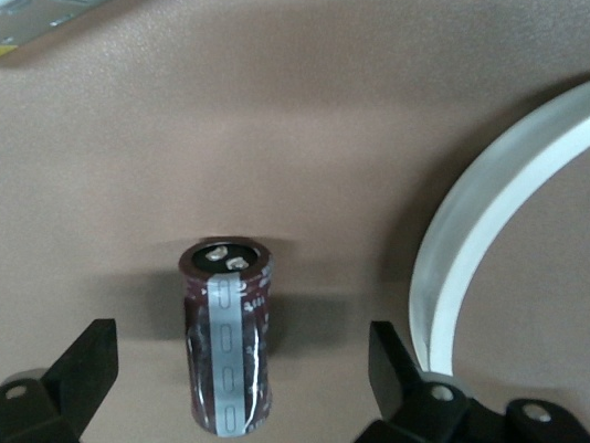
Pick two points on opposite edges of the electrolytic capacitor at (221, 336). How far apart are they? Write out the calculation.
Real span ≈ 2.5 cm
Edges: (186, 336), (264, 336)
Apparent span = 264 − 186 = 78 px
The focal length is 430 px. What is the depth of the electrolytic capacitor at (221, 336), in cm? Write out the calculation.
Depth = focal length × real span / apparent span = 430 × 2.5 / 78 = 13.8 cm
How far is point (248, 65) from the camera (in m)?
0.132
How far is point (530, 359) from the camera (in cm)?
16.2
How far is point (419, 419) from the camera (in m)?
0.094
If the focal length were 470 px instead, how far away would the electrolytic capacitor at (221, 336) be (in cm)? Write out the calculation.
Depth = focal length × real span / apparent span = 470 × 2.5 / 78 = 15.1 cm
